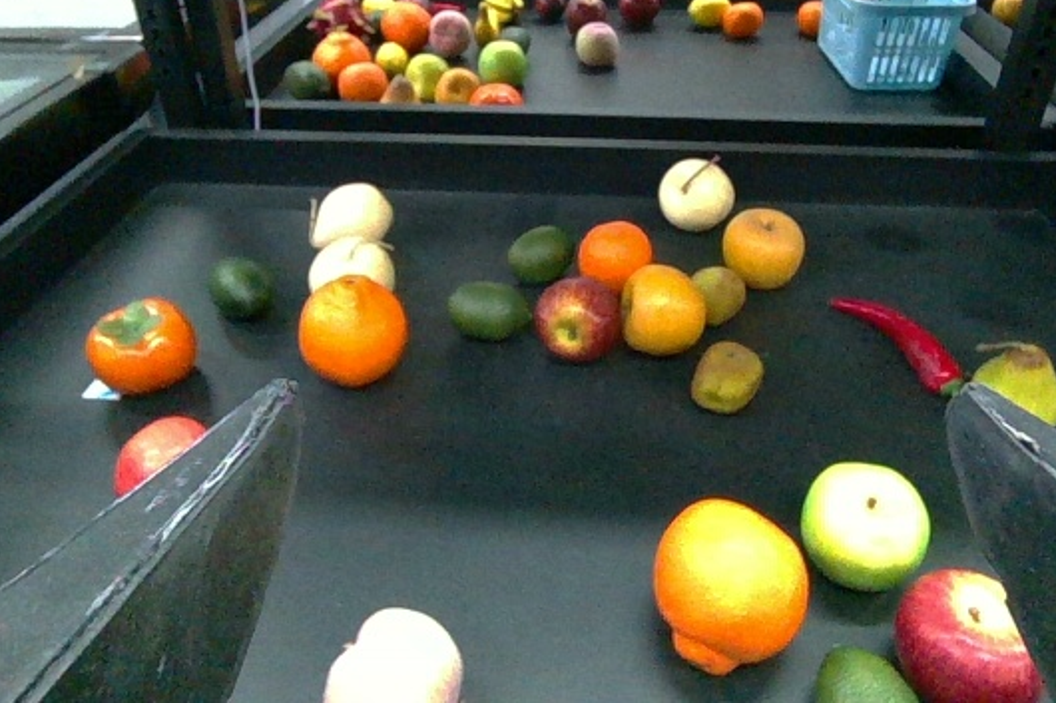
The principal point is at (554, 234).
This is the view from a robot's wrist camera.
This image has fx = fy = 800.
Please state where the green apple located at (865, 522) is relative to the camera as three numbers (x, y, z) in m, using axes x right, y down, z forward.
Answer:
(0.209, 0.194, 0.528)
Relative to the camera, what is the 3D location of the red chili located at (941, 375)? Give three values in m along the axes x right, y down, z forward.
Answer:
(0.345, 0.125, 0.701)
